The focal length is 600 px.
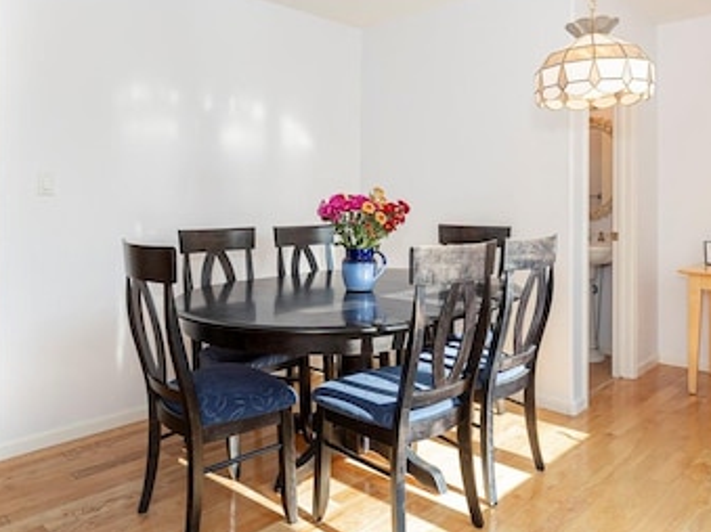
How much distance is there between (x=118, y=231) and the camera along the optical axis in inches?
118

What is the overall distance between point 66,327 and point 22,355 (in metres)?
0.22

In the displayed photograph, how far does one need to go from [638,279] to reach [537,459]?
1877mm

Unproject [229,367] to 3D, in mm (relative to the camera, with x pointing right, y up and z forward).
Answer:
(-497, -387, 2378)

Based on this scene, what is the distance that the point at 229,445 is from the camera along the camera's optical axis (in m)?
2.51

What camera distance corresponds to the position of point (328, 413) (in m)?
2.17

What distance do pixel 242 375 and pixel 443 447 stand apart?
3.87 feet

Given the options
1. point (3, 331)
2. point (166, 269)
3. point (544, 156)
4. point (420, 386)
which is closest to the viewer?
point (166, 269)

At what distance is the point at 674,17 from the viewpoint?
156 inches

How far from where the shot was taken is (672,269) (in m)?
4.30

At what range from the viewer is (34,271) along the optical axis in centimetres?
272

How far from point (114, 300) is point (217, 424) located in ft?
4.37

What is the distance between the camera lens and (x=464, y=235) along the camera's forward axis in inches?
132

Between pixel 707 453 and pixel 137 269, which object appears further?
pixel 707 453

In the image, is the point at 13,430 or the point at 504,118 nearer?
the point at 13,430

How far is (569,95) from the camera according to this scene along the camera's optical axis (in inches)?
85.4

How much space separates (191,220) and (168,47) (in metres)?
0.96

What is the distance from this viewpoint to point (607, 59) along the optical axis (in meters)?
2.05

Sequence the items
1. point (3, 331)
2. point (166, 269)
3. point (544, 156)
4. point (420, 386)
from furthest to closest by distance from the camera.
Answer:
point (544, 156) → point (3, 331) → point (420, 386) → point (166, 269)

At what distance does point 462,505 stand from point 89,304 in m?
1.94

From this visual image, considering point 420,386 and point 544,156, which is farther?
point 544,156

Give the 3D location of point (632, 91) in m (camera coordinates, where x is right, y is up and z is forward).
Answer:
(0.96, 0.62, 2.08)

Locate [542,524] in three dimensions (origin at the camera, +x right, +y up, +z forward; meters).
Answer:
(0.66, -0.91, 2.27)
